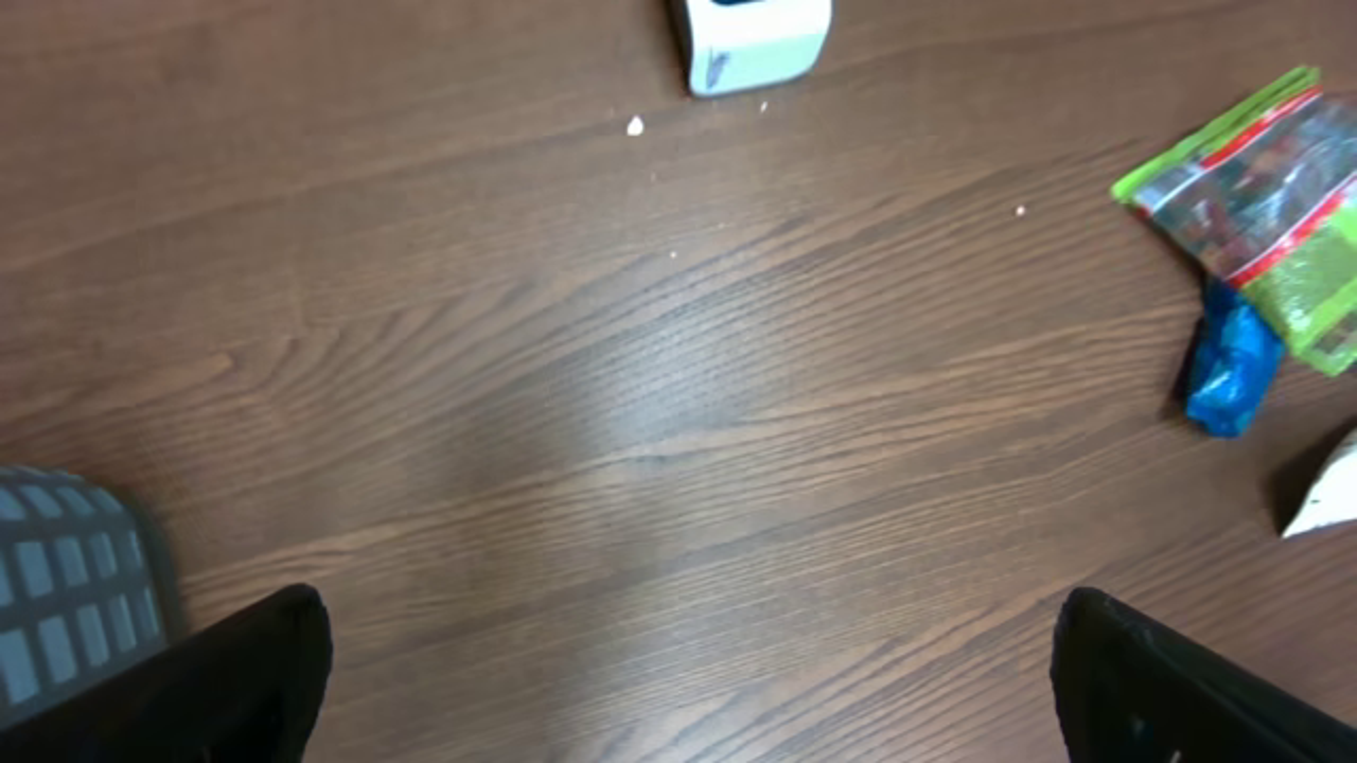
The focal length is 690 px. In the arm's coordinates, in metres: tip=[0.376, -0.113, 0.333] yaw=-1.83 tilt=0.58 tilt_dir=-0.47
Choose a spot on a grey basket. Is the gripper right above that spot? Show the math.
Grey basket: at (87, 581)
Spot straight below the gripper: (603, 497)
Gap right in the picture: about -0.234 m
Gap up in the picture: about -0.033 m
Picture right, in the arm's axes = (cos(yaw), sin(yaw)) = (cos(-1.83), sin(-1.83)) = (-0.256, -0.967)
Picture up, in the arm's axes = (-sin(yaw), cos(yaw)) = (0.967, -0.256)
Move = gap right * picture right + gap up * picture up = -0.234 * (-0.256, -0.967) + (-0.033) * (0.967, -0.256) = (0.028, 0.235) m
Target = tip + move = (0.376, -0.113) + (0.028, 0.235) = (0.404, 0.122) m
Distance to move = sqrt(0.028^2 + 0.235^2) = 0.237 m
Lined up (within 0.02 m)? 0.237 >= 0.02, so no
